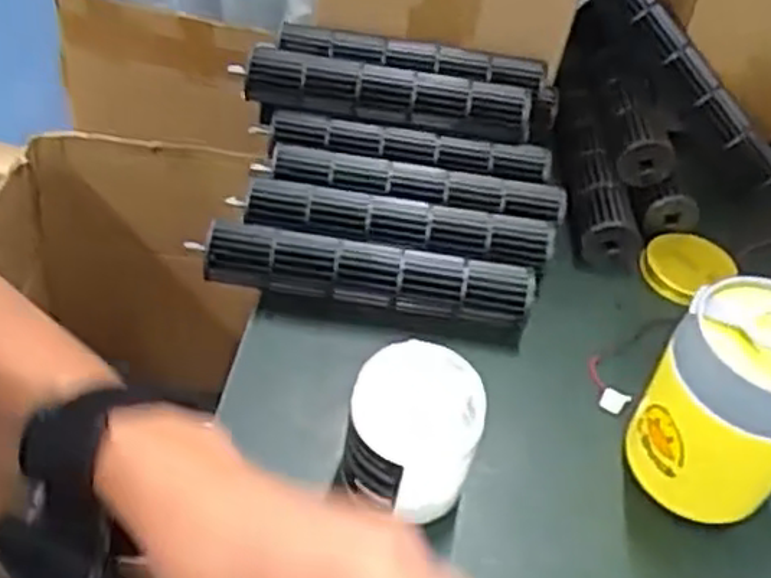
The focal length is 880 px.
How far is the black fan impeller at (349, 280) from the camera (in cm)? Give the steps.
Endpoints: (203, 249), (533, 302)
Actual span ≈ 23.5 cm
Span in pixels = √((533 − 203)² + (302 − 249)²) = 334 px
Distance from the camera = focal length × actual span ÷ span in pixels = 880 × 23.5 ÷ 334 = 61.9 cm
